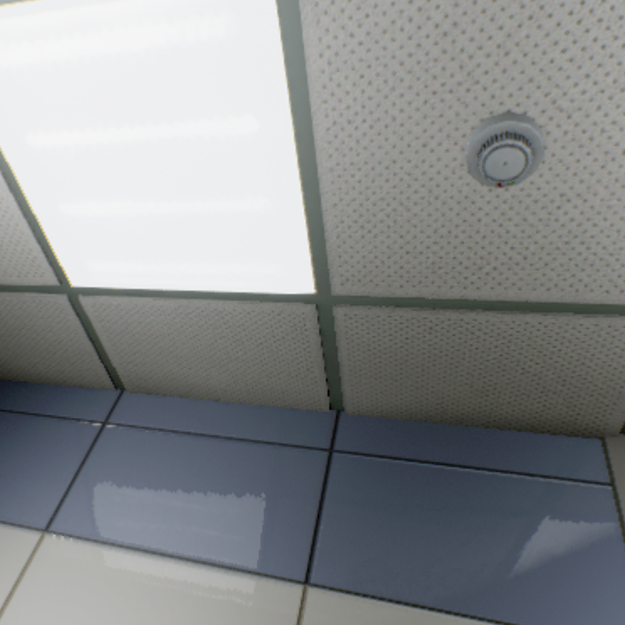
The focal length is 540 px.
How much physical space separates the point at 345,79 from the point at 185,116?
441 mm

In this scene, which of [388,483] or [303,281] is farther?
[388,483]

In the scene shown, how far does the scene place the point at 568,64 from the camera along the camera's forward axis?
4.01 ft

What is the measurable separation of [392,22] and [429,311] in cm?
86

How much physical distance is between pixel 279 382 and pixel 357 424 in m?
0.35

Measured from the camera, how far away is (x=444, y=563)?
1734mm

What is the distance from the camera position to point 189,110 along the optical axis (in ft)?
4.67

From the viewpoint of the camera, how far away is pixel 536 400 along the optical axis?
1944mm

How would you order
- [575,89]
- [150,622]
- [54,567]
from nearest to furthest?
1. [575,89]
2. [150,622]
3. [54,567]

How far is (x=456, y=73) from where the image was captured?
127 cm

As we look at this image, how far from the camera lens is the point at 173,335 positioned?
206 centimetres

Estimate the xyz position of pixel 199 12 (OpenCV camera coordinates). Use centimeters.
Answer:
(-27, -71, 125)

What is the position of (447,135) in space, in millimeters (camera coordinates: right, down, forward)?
(321, -433, 1364)

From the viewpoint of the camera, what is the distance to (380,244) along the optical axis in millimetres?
1613

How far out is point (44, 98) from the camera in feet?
4.80

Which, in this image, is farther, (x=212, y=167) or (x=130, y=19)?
(x=212, y=167)

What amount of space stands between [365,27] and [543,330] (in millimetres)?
1031

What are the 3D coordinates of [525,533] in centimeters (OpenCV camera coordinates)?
(66, 70, 179)

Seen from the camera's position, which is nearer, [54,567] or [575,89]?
[575,89]

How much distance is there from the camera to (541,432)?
2051 millimetres

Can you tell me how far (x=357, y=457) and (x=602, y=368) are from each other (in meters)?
0.86

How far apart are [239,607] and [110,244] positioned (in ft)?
4.15

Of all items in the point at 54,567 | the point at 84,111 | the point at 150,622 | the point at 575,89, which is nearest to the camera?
the point at 575,89
